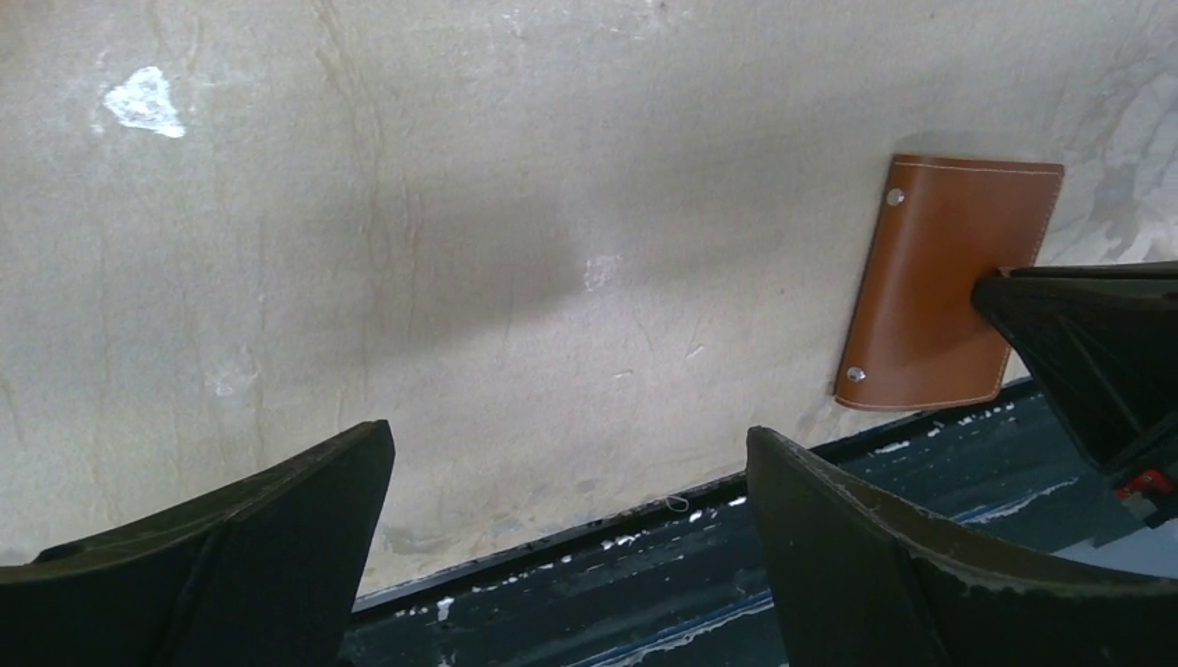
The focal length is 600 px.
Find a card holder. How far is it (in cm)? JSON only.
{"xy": [967, 209], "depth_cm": 23.0}
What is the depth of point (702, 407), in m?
0.244
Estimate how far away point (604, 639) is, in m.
0.268
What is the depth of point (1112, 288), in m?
0.191
